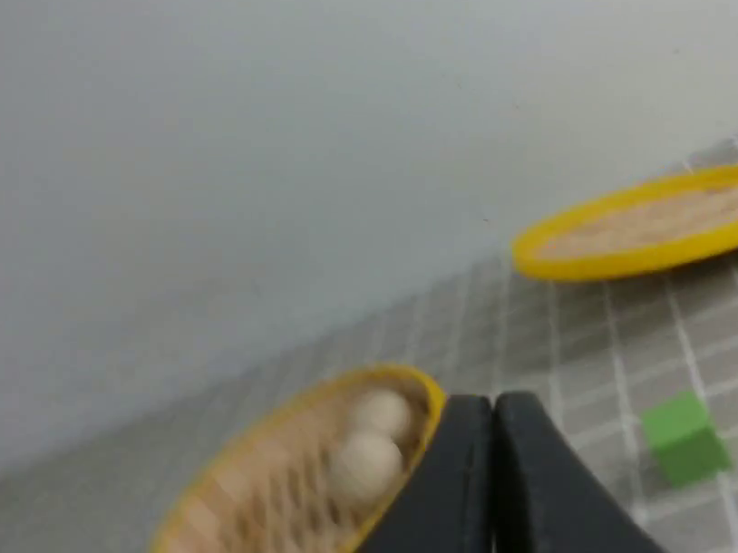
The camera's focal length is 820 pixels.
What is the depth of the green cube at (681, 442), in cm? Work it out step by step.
Actual size ≈ 3.6 cm
Edges: (653, 457), (713, 427)
Size in pixels = √((713 - 653)² + (457 - 427)²) = 67 px
Distance from the camera = focal length × actual size / size in pixels = 820 × 3.6 / 67 = 44.1 cm
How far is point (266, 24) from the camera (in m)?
0.739
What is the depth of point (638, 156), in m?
0.776
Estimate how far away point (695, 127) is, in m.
0.761
